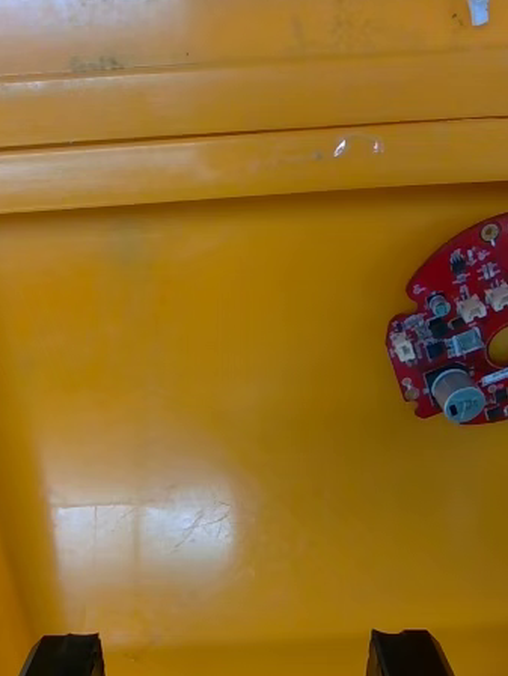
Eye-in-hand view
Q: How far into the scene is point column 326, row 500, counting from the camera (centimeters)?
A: Roughly 26.5 cm.
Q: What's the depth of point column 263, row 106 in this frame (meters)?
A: Roughly 0.147 m.
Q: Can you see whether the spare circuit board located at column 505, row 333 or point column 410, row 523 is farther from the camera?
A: Point column 410, row 523.
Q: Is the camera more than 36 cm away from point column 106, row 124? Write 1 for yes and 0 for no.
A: 0
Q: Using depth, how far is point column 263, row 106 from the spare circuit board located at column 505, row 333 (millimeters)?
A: Roughly 141 mm.
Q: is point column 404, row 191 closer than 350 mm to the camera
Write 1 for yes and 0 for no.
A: 1
